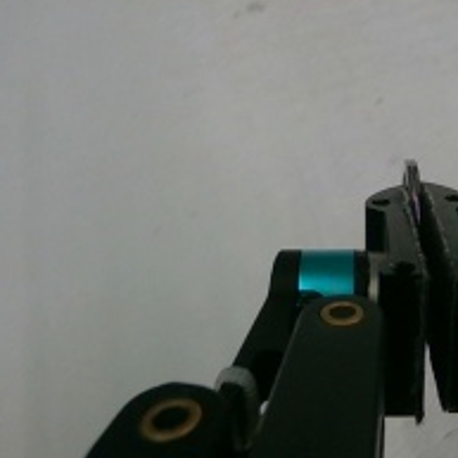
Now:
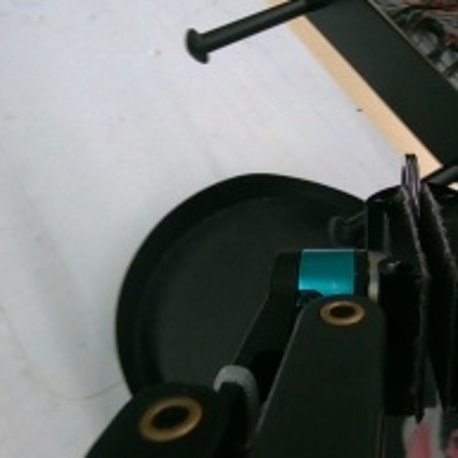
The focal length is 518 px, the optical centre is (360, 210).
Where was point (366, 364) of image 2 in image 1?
on the gripper
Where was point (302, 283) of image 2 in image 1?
on the gripper
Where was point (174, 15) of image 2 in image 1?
out of view
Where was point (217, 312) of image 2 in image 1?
out of view
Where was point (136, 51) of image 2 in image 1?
out of view
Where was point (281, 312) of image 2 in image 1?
on the gripper
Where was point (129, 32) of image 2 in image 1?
out of view
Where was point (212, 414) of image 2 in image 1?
on the gripper
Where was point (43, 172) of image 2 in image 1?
out of view
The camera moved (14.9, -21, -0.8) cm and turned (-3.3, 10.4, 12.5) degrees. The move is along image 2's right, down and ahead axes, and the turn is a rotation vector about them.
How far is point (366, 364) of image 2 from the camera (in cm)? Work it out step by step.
In image 1: it moves with the camera, so can't triangulate
Depth ≈ 5.9 cm
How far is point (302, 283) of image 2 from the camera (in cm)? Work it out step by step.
In image 1: it moves with the camera, so can't triangulate
Depth ≈ 8.4 cm
